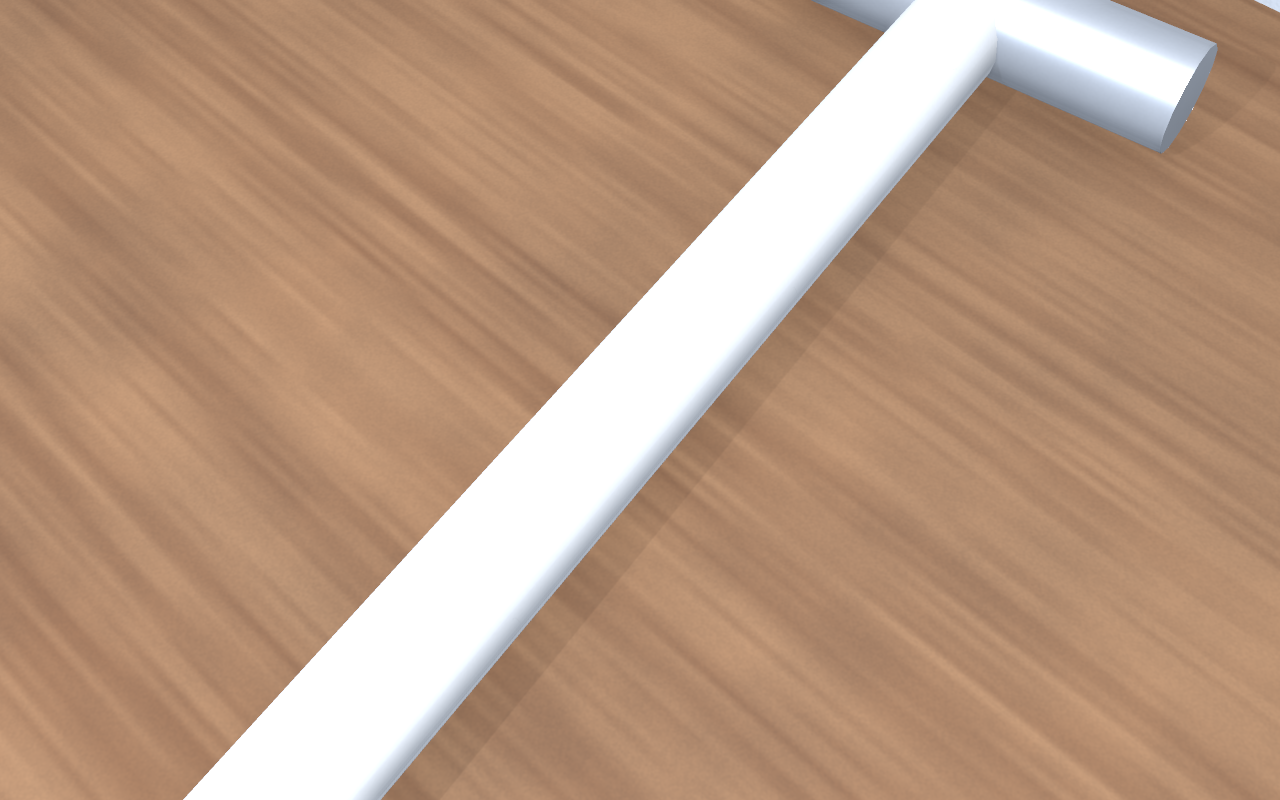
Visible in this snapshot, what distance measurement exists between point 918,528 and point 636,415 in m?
0.061

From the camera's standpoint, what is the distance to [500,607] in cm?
26.9

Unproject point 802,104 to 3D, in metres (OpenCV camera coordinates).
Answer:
(0.039, -0.072, 0.371)

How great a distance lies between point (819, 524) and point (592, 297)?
74mm

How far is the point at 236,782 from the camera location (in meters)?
0.246

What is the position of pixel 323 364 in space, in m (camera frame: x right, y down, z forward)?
(-0.068, -0.008, 0.327)

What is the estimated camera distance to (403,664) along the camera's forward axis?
0.258 meters

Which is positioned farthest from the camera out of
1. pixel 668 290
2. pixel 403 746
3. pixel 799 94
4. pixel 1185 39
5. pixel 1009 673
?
pixel 799 94

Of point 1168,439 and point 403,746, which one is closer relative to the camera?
point 403,746

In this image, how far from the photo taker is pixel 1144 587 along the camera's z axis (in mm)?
292

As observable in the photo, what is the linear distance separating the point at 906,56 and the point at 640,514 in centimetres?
12.3

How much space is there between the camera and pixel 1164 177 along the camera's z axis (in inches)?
13.98

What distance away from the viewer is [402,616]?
26.2 cm

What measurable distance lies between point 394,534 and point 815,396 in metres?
0.091

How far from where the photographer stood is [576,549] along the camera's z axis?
0.923ft

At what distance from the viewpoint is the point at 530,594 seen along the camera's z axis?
274mm

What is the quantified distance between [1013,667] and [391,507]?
12.4 centimetres

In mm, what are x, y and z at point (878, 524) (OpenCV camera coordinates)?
(47, 25, 301)

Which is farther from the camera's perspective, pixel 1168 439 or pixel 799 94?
pixel 799 94

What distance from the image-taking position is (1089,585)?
0.961 ft

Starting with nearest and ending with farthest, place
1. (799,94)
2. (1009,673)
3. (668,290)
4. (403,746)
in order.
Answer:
1. (403,746)
2. (1009,673)
3. (668,290)
4. (799,94)

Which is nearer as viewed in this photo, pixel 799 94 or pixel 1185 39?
pixel 1185 39
